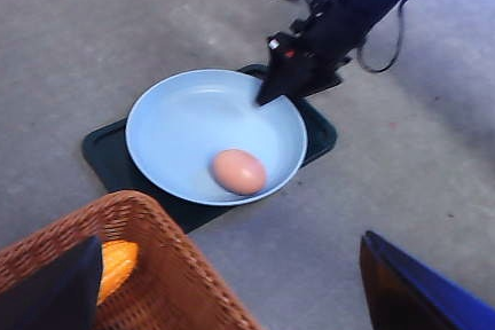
> True or false: the plate @ <197, 114> is not larger than the egg @ <238, 171> in real life?
[A] true
[B] false
[B] false
> When carrying the egg @ <238, 171> past obstacles, does the arm need more clearance than with the plate @ <197, 114>?
[A] yes
[B] no
[B] no
